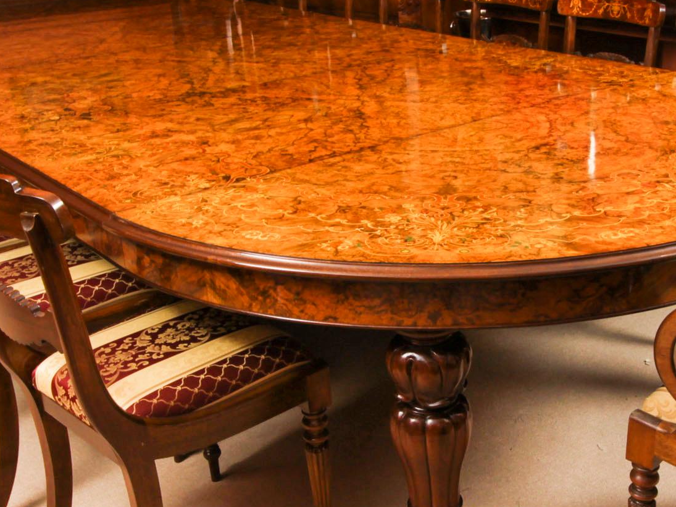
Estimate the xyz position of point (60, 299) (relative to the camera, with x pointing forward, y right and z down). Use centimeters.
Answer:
(136, -40, 7)

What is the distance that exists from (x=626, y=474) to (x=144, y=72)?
1622 mm

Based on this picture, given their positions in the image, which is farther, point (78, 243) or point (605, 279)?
point (78, 243)

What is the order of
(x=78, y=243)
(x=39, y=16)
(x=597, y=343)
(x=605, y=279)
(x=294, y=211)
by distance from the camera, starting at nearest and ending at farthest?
(x=605, y=279) < (x=294, y=211) < (x=78, y=243) < (x=597, y=343) < (x=39, y=16)

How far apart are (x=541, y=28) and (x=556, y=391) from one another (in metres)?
1.14

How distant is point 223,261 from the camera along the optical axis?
1321 millimetres

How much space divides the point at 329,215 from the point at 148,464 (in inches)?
20.7

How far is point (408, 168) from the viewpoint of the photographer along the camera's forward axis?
1624 mm

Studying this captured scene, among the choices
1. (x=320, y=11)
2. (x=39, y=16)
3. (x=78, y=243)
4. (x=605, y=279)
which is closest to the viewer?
(x=605, y=279)

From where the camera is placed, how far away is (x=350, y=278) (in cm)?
125

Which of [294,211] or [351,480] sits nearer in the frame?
[294,211]

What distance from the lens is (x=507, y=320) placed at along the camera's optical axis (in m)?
1.26

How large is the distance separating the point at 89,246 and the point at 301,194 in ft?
1.53

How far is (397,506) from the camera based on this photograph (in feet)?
6.40

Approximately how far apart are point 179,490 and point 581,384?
1.06 meters

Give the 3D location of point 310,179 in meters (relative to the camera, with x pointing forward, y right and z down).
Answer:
(1.60, -0.05, -0.13)

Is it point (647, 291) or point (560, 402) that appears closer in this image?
point (647, 291)

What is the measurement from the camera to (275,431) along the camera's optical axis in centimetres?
228

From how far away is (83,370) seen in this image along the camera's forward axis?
4.67ft

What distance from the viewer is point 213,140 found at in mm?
1869

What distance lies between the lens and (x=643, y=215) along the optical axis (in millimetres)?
1344

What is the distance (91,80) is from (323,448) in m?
1.27

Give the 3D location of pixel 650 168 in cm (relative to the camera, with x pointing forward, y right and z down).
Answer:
(154, 54, -15)
